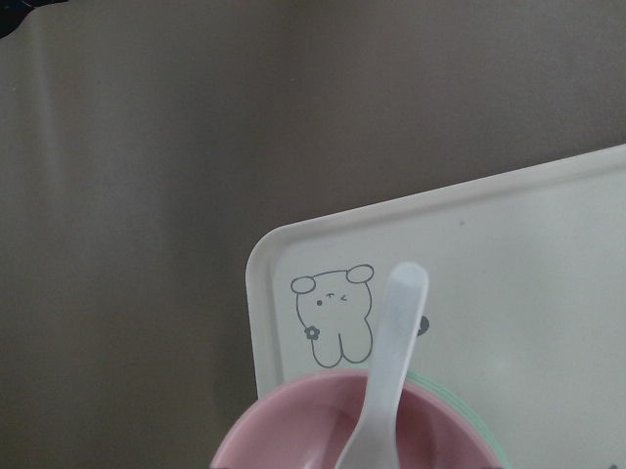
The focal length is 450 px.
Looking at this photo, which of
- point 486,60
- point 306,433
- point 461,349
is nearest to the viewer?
point 306,433

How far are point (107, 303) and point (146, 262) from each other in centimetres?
4.9

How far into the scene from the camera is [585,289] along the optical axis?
0.25 meters

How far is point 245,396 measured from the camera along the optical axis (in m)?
0.31

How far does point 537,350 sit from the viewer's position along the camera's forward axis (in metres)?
0.26

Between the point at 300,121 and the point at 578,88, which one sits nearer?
the point at 578,88

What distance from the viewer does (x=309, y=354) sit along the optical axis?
302 millimetres

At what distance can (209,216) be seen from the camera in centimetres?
35.1

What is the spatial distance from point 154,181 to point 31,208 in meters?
0.14

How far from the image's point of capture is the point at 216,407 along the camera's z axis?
31.8cm

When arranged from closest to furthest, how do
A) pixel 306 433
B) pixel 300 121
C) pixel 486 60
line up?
pixel 306 433 → pixel 486 60 → pixel 300 121

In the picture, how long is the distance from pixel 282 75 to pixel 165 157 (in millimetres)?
118

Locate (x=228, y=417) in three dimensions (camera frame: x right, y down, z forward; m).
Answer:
(-0.059, 0.129, 0.314)

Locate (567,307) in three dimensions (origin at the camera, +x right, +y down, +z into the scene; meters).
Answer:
(0.144, 0.042, 0.254)

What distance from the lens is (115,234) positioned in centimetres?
37.9

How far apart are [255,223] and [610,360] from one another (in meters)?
0.24

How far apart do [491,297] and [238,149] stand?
212mm

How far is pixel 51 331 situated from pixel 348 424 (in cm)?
28.1

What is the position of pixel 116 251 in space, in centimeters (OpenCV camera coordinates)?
(-16.3, 1.6, 37.6)

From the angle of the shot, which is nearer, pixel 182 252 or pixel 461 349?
pixel 461 349

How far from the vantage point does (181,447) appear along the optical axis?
322 mm

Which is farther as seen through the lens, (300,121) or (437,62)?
(300,121)

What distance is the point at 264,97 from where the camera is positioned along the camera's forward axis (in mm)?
354
